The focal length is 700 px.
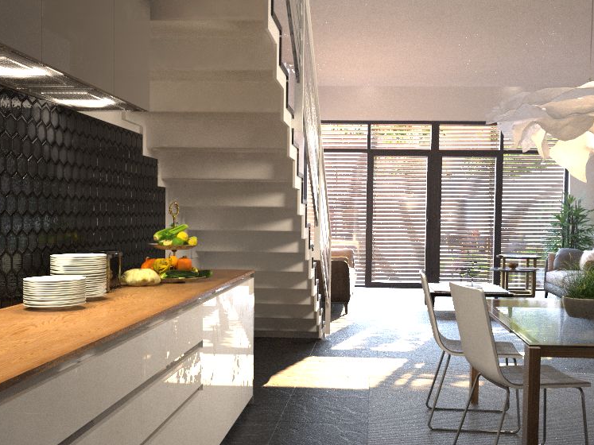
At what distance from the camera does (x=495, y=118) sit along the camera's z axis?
3686mm

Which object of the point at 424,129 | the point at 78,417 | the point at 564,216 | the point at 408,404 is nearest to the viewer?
the point at 78,417

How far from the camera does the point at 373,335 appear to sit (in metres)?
7.30

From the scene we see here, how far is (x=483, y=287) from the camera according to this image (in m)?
9.42

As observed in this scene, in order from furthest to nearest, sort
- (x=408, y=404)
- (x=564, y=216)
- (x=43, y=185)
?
(x=564, y=216) > (x=408, y=404) > (x=43, y=185)

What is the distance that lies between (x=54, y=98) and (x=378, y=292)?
8.98m

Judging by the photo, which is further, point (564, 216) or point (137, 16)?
point (564, 216)

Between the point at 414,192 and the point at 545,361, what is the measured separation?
6.48 meters

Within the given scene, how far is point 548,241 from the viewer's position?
11.1 m

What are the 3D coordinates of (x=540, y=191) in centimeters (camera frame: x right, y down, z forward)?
(421, -53, 1201)

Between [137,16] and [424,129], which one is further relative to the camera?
[424,129]

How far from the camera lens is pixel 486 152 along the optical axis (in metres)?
12.0

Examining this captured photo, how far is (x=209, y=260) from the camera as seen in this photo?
5.75 meters

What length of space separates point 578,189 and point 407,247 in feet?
10.0

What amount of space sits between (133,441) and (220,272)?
2.13 metres

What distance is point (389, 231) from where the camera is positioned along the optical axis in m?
12.3

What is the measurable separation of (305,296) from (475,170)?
678 cm

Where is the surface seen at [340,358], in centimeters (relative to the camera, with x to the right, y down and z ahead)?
(38, 119, 610)

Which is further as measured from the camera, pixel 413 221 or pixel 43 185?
pixel 413 221

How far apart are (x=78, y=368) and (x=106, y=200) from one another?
189 cm

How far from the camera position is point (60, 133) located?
3151mm

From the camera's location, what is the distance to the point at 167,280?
3.67 m

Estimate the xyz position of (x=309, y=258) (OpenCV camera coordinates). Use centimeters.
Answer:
(10, 28, 548)
